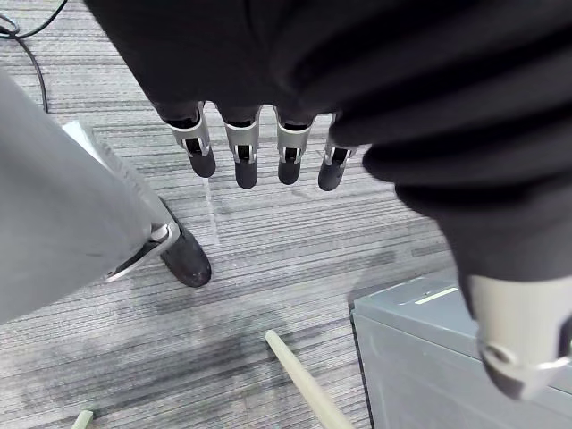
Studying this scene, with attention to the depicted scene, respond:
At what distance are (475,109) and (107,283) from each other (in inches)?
23.06

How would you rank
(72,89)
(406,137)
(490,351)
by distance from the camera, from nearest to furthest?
(406,137), (490,351), (72,89)

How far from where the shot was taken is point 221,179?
0.54 meters

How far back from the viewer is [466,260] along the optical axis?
7.4 centimetres

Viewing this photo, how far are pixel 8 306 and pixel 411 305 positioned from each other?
1.821ft

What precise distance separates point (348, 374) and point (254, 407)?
20.8 centimetres

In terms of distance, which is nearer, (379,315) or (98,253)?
(98,253)

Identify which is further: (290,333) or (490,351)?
(290,333)

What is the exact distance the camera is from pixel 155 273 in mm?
508

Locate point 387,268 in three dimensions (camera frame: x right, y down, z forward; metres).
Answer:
(0.221, 0.108, 0.640)

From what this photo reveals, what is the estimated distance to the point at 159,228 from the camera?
269mm

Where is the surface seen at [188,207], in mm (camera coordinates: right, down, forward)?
(-204, -30, 522)

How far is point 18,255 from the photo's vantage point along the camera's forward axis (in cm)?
8.5

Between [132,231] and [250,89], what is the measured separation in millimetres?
135

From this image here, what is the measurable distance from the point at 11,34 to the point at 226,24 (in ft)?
2.19

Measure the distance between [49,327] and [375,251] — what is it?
0.64 metres

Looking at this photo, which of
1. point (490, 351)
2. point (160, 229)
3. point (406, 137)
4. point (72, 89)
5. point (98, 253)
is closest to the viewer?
point (406, 137)

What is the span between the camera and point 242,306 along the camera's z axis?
54.5 centimetres

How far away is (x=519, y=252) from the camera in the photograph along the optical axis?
0.199ft

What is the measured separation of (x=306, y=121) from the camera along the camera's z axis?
12.3 cm

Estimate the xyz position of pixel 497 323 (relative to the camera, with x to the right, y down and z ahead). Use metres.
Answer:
(0.059, 0.029, 0.078)

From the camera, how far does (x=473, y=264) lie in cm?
7.3

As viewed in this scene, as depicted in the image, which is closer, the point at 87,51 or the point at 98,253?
the point at 98,253
